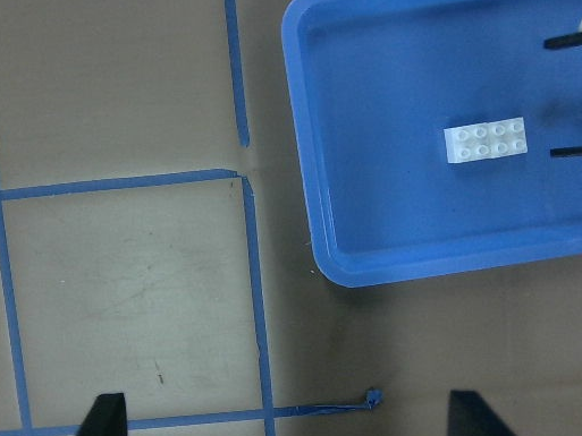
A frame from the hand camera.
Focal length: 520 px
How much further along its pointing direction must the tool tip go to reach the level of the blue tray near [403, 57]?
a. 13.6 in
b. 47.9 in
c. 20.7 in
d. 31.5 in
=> a. 13.6 in
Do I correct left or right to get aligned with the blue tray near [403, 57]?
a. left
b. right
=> b. right
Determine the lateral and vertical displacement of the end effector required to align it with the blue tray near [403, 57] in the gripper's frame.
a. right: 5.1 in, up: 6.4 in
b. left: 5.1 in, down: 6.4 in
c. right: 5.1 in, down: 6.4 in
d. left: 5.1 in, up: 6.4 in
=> a. right: 5.1 in, up: 6.4 in
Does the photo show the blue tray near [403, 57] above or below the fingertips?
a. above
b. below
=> a. above
